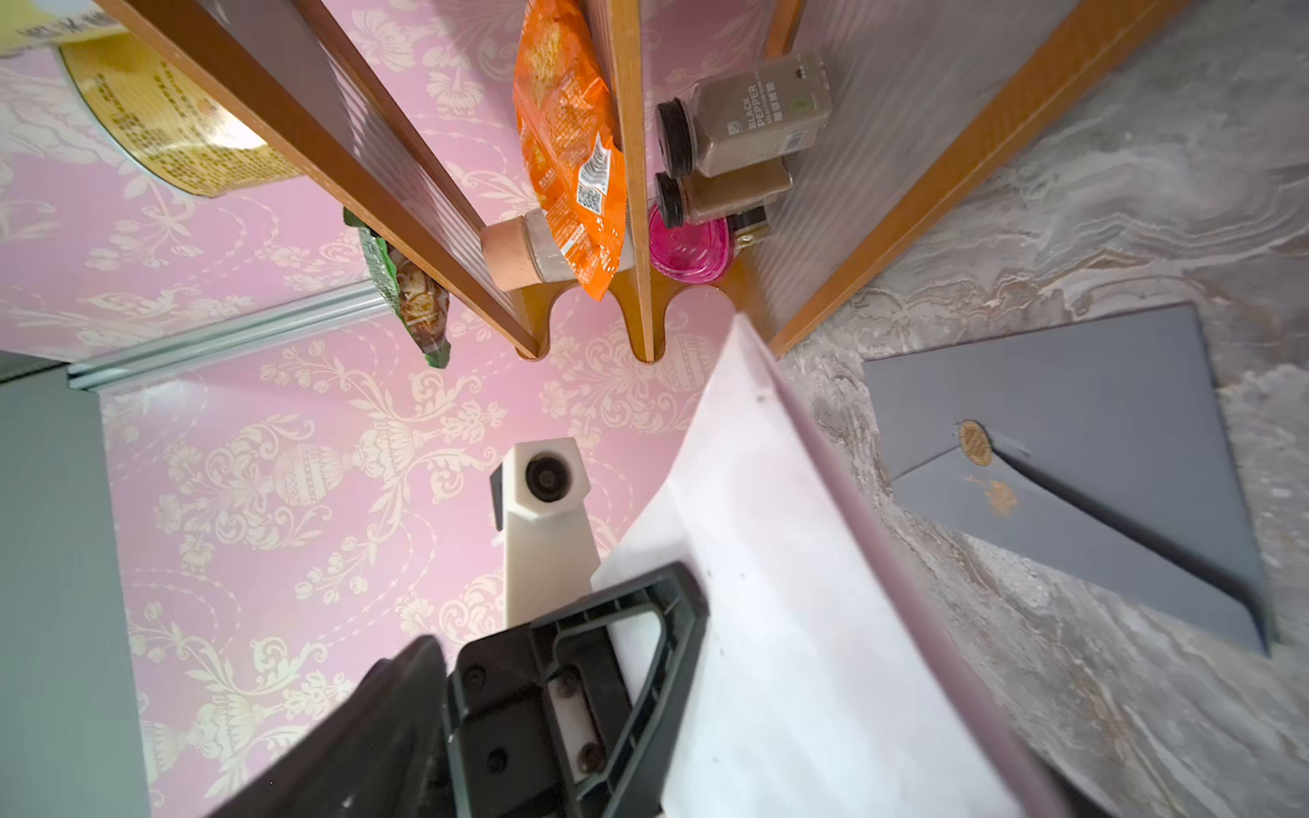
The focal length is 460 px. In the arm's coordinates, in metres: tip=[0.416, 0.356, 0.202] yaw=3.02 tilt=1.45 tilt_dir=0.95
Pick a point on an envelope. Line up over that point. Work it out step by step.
Envelope: pixel (1097, 484)
Spot straight below the gripper: (772, 633)
Error right in the picture ≈ 0.022 m
Error up in the picture ≈ -0.097 m, after correcting for the viewing angle (in raw pixels, the point is above the landing spot)
Picture right, in the arm's axes = (cos(yaw), sin(yaw)) = (cos(3.02), sin(3.02)) = (-0.993, 0.121)
Picture up, in the arm's axes = (-sin(yaw), cos(yaw)) = (-0.121, -0.993)
Move = error right × picture right + error up × picture up = 0.022 × (-0.993, 0.121) + (-0.097) × (-0.121, -0.993) = (-0.010, 0.099) m
Target = tip + move = (0.416, 0.356) + (-0.010, 0.099) = (0.406, 0.455) m
Length of the move = √((-0.010)² + 0.099²) = 0.100 m
Lined up already (within 0.02 m)? 0.100 ≥ 0.02, so no
